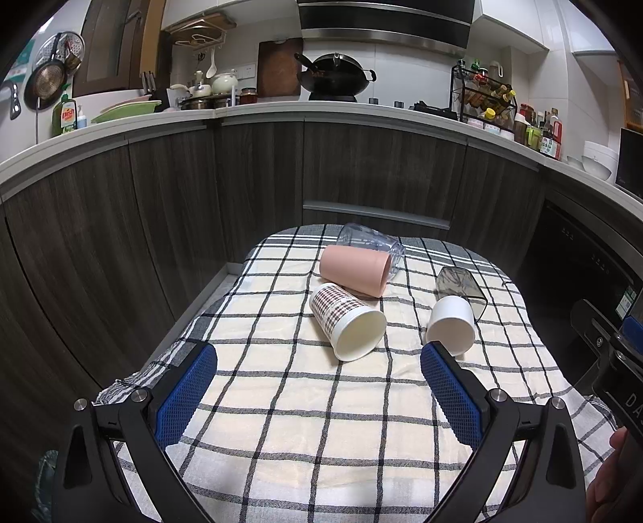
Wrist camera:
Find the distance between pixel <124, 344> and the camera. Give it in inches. About 21.6 in from the camera.
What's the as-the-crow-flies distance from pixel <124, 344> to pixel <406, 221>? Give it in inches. Roughly 41.7 in in a straight line.
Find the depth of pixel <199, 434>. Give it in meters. Somewhere near 0.190 m.
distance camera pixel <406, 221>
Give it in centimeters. Somewhere near 88.7 cm.
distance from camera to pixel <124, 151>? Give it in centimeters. About 44.2 cm.
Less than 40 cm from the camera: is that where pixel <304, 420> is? Yes.
